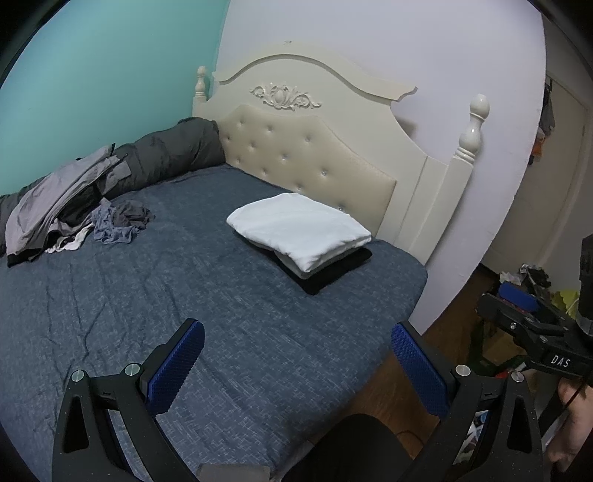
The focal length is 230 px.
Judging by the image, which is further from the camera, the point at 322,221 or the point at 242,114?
the point at 242,114

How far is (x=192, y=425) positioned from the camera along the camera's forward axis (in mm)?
261

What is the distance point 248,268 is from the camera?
57.6 centimetres

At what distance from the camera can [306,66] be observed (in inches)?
24.12

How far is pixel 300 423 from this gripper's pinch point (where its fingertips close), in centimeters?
30.2

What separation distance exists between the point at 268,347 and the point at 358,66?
0.806 metres

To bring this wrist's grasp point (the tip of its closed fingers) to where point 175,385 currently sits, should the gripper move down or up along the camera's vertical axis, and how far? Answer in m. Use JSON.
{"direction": "down", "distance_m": 0.023}

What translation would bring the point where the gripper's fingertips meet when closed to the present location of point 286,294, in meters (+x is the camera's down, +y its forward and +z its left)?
(0.065, 0.393, 0.024)

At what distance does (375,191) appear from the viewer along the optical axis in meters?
0.675

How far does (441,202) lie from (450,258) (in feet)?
0.800

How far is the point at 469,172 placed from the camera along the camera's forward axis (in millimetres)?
450

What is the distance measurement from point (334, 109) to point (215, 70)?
1.000m

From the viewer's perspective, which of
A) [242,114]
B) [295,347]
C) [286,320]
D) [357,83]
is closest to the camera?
[295,347]

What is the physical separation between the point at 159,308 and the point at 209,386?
0.229 metres

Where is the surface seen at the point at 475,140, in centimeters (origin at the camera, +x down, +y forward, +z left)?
(-29.2, 40.6, -47.0)

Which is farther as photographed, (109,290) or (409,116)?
(409,116)

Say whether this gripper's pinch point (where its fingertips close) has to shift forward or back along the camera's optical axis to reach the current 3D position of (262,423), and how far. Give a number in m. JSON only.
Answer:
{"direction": "forward", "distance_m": 0.158}

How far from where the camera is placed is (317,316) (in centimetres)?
47.9

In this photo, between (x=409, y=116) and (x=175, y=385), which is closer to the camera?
(x=175, y=385)

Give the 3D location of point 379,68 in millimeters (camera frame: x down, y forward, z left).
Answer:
(-604, 533, -274)

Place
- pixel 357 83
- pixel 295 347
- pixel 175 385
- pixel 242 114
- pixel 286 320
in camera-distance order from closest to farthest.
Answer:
pixel 175 385 → pixel 295 347 → pixel 286 320 → pixel 357 83 → pixel 242 114

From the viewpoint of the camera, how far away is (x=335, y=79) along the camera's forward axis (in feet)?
1.908

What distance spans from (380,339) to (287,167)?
2.310ft

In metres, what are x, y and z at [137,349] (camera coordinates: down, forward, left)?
(0.202, 0.352, 0.329)

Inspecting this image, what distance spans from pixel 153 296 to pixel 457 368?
1.886 ft

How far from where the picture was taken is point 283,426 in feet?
0.950

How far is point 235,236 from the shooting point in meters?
0.677
